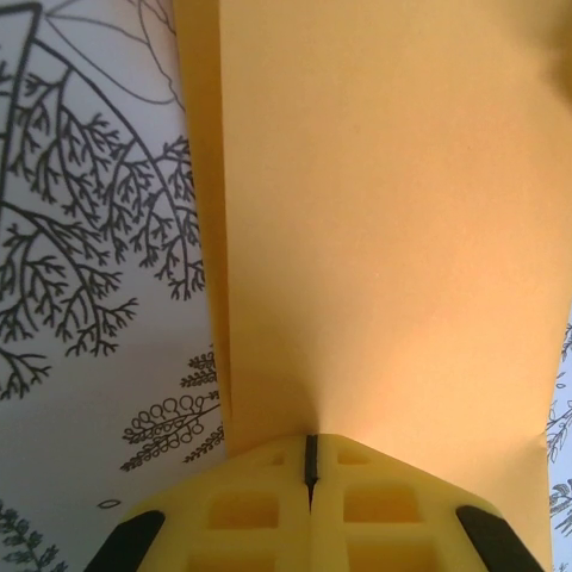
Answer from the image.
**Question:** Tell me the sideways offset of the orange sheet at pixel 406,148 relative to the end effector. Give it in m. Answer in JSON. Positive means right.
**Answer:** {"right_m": 0.017}

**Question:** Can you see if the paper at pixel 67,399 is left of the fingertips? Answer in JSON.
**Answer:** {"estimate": true}

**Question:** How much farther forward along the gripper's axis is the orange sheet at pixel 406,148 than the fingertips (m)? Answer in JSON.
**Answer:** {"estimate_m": 0.014}

